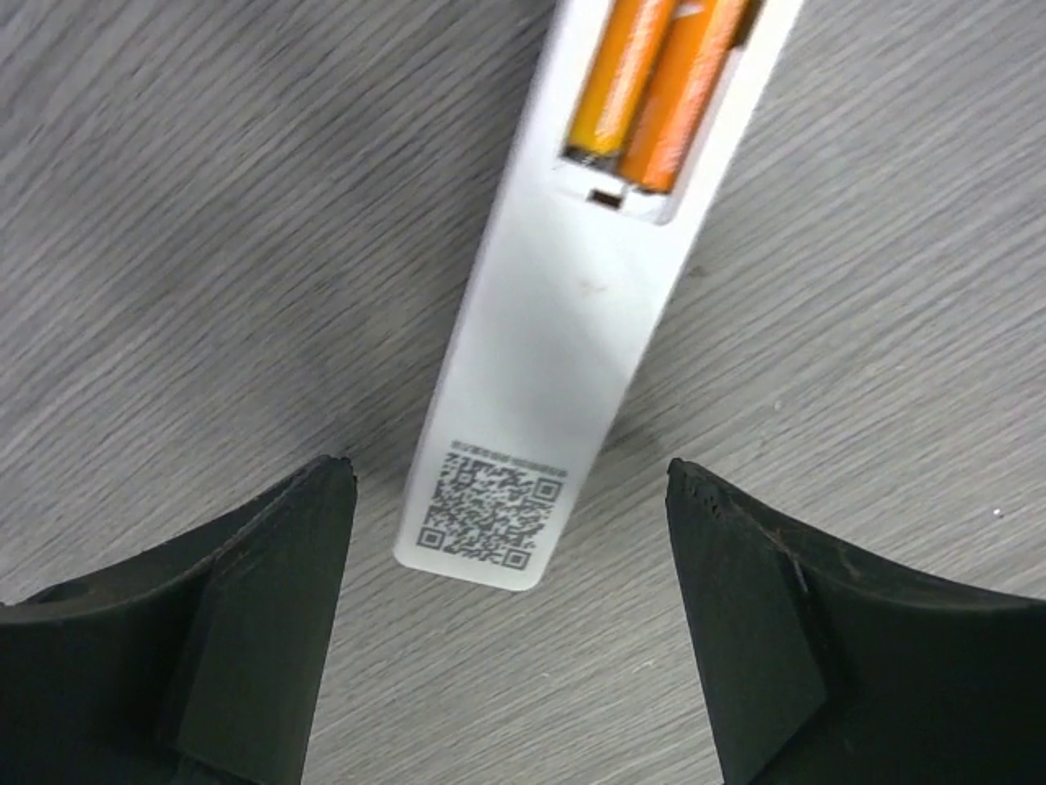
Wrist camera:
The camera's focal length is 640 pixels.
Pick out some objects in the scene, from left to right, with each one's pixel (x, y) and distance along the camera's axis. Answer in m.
- orange battery: [634, 30], 0.099 m
- orange battery: [680, 87], 0.102 m

